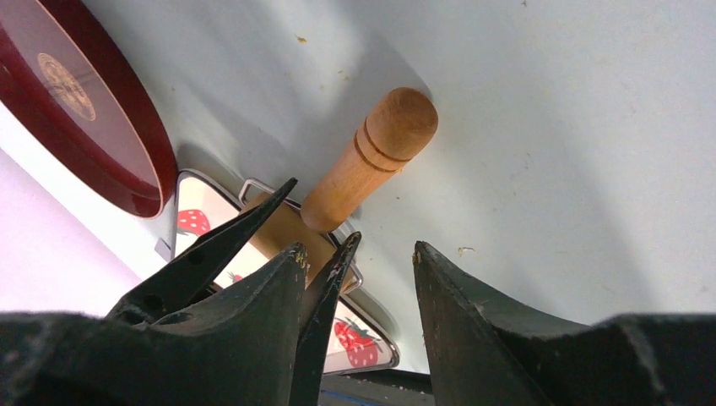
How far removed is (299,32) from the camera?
0.18 meters

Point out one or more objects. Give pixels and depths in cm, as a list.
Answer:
- light wooden rolling-pin handle (371,156): 16.9 cm

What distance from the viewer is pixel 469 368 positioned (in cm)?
7.4

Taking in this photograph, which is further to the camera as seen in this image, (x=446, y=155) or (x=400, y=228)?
(x=400, y=228)

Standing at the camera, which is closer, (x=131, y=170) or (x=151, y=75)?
(x=151, y=75)

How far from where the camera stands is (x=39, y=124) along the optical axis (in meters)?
0.45

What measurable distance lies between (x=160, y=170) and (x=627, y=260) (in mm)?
344

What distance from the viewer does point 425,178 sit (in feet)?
0.64

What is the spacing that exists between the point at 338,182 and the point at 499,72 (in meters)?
0.10

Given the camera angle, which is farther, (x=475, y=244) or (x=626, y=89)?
(x=475, y=244)

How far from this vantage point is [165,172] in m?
0.33

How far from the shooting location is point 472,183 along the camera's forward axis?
18.1 cm

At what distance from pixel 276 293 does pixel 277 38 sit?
14.5 cm

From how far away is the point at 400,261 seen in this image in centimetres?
25.5

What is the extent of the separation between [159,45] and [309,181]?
138 mm

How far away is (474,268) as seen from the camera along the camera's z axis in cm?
21.9

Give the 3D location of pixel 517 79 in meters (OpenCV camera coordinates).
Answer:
(0.060, -0.048, 0.139)

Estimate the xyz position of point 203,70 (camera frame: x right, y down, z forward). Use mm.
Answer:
(-103, -88, 237)
